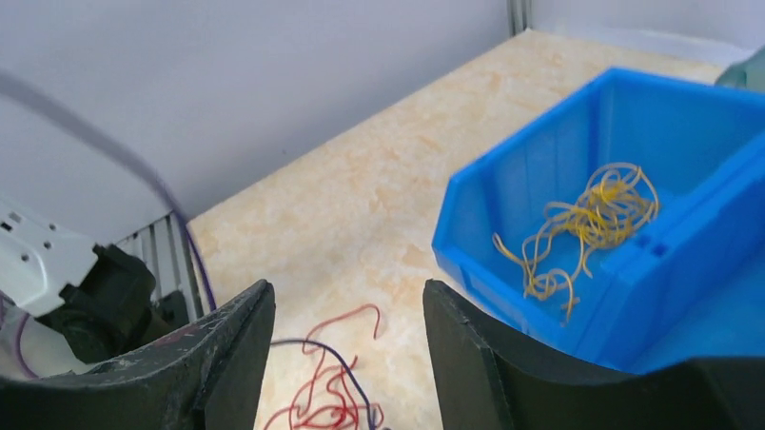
Operator: What is the lateral distance, with direction, from the gripper tips to the yellow coil at (x=609, y=213)? [m] Answer in JSON. Use signs: + is right.
Robot: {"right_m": 0.219}
Operator: Say how far the tool tip is from the blue bin at (x=674, y=126). [m] Answer in JSON.
Robot: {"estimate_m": 0.365}
Operator: How far forward must the end effector still travel before its fingertips draw level with the yellow coil at (x=609, y=213)? [m] Answer in JSON.
Robot: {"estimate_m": 0.159}
